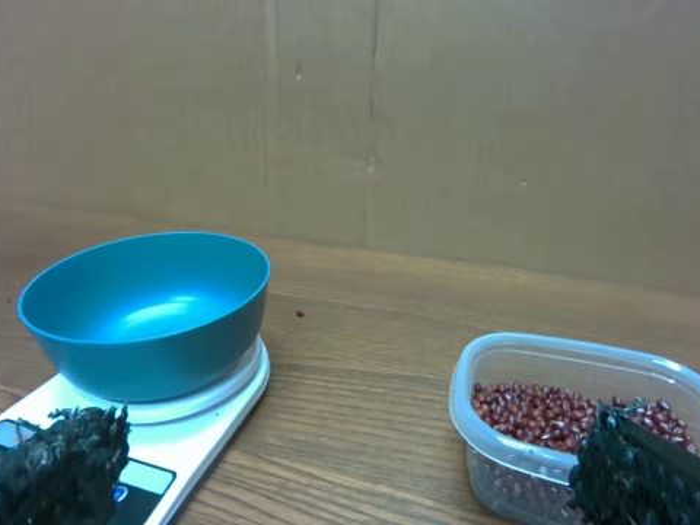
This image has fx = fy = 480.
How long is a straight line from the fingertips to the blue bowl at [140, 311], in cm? That's about 35.5 centimeters.
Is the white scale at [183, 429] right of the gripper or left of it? Confirmed: left.
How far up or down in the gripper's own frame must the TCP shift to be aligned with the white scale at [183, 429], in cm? You'd move 16.1 centimeters down.
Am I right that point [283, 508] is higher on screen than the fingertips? No.
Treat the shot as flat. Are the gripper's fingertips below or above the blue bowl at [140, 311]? In the shot, the gripper's fingertips are below the blue bowl at [140, 311].
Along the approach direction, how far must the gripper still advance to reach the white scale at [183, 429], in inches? Still 6.5 inches.
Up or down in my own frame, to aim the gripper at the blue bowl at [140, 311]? You'd move down.
